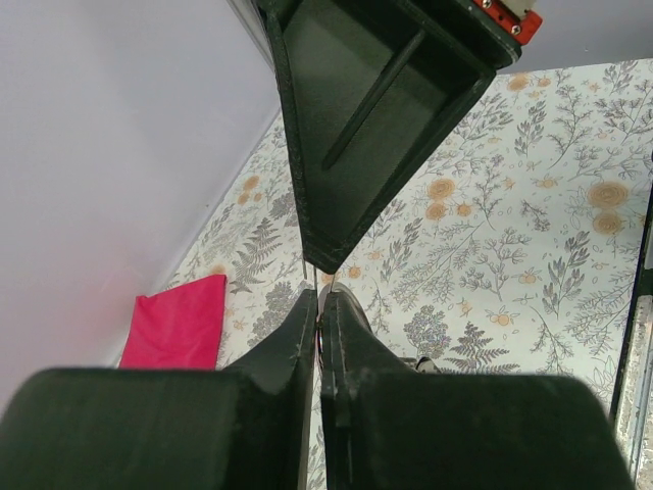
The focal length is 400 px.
range to the point at x=36, y=308 = 62.4 centimetres
the point at x=40, y=344 to the point at x=353, y=214 depth separation = 50.5 centimetres
Distance (the point at x=419, y=283, the point at x=36, y=308) = 59.7 centimetres
the point at x=419, y=283 z-depth = 51.2 centimetres
the point at x=87, y=337 distance to camera = 69.4 centimetres
